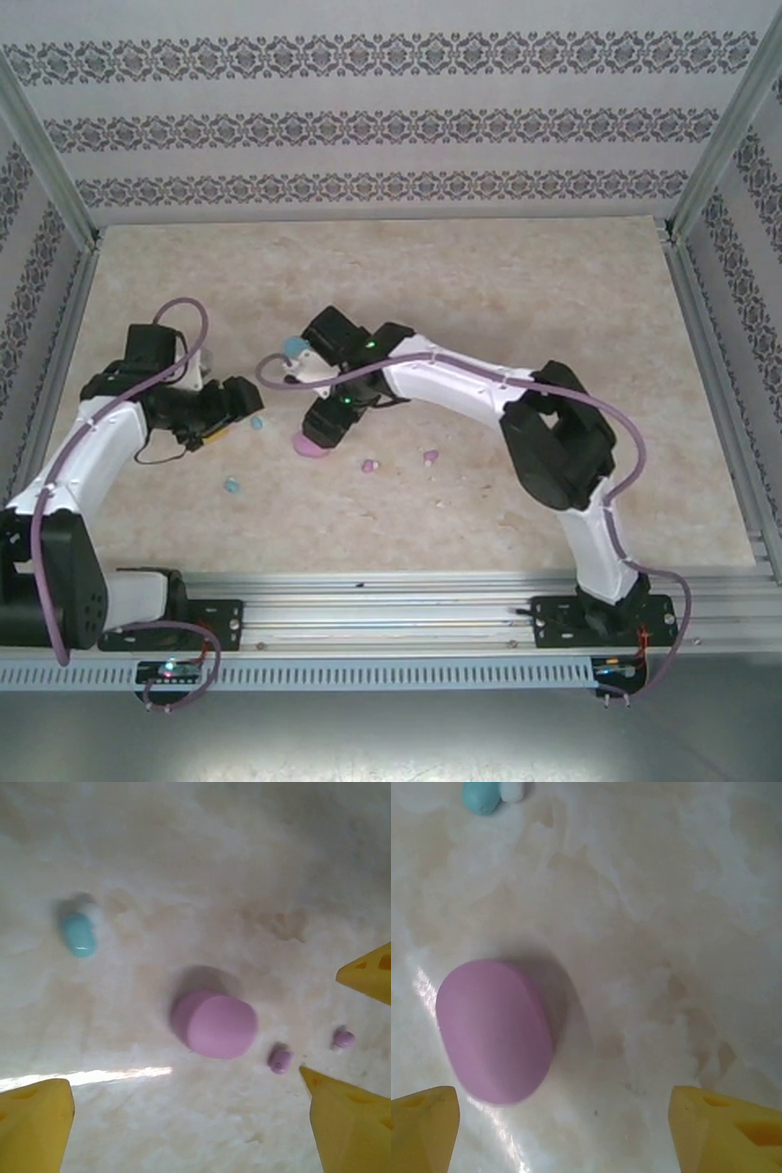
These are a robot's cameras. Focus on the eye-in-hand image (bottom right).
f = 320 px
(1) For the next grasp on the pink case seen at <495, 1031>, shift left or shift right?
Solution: For the pink case seen at <495, 1031>, it's left.
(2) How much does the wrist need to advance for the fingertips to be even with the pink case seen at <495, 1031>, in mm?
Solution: 33 mm.
